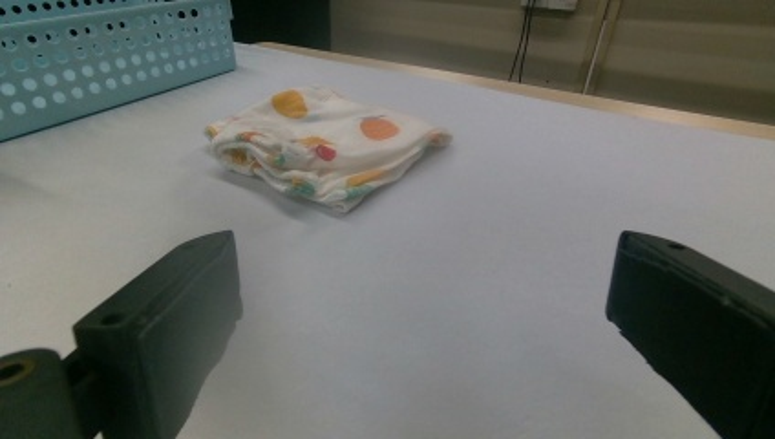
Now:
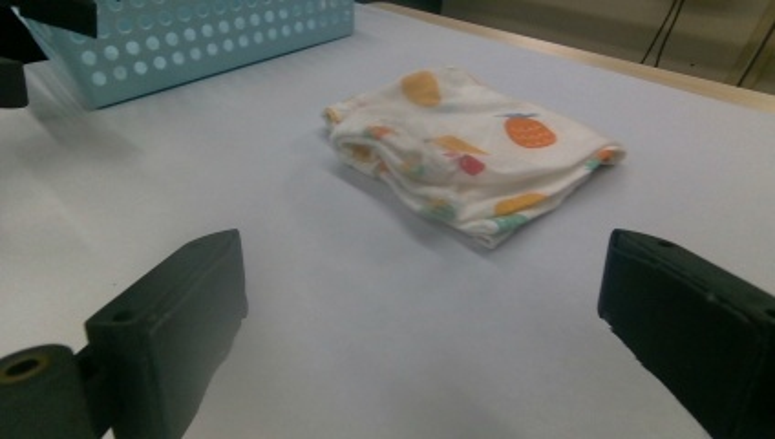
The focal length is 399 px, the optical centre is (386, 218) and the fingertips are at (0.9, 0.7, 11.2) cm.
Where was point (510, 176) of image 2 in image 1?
[358, 158]
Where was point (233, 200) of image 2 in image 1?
[125, 209]
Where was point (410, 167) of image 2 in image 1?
[274, 157]
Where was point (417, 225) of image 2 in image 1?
[287, 205]
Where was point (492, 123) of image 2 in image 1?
[350, 125]
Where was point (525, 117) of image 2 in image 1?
[376, 118]
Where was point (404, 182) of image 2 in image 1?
[272, 171]
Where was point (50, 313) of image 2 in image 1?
out of view
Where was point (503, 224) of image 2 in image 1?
[351, 191]
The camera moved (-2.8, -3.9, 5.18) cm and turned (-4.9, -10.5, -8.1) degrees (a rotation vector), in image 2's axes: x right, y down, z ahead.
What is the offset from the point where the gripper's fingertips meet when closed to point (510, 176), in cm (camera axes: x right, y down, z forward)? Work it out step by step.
Match in image 1: (358, 158)
Lens distortion: small
Without the rotation = (358, 158) rotated by (4.9, 10.5, 8.1) degrees = (443, 124)
Shift in x = 443 - 510 = -67 px
Pixels from centre = 443 - 386 = 57 px
Depth = (focal length × move right - pixels from centre × move ahead) / shift = (399 × (-2.8) - 57 × 5.18) / (-67) = (-1117.2 - 295.26) / (-67) = -1412.46 / (-67) = 21.1 cm
Right of the camera = (x - centre x) × depth / focal length = (510 - 386) × 21.1 / 399 = 6.6 cm
Down from the camera = (y - centre y) × depth / focal length = (176 - 218) × 21.1 / 399 = -2.2 cm
From the fingertips = (right, down, depth) - fingertips = (6.6, -2.2, 21.1) - (0.9, 0.7, 11.2) = (5.7, -2.9, 9.9) cm
Would the fingertips close on that exact spot? no
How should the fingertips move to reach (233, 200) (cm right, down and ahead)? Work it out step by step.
Match in image 1: (125, 209)
Lens distortion: small
Without the rotation = (125, 209) rotated by (4.9, 10.5, 8.1) degrees = (223, 148)
Shift in y = 148 - 200 = -52 px
Pixels from centre = 148 - 218 = -70 px
Depth = (focal length × move down - pixels from centre × move ahead) / shift = (399 × (-3.9) - (-70) × 5.18) / (-52) = (-1556.1 - (-362.6)) / (-52) = -1193.5 / (-52) = 23.0 cm
Right of the camera = (x - centre x) × depth / focal length = (233 - 386) × 23.0 / 399 = -8.8 cm
Down from the camera = (y - centre y) × depth / focal length = (200 - 218) × 23.0 / 399 = -1.0 cm
From the fingertips = (right, down, depth) - fingertips = (-8.8, -1.0, 23.0) - (0.9, 0.7, 11.2) = (-9.7, -1.7, 11.8) cm
Would the fingertips close on that exact spot? no
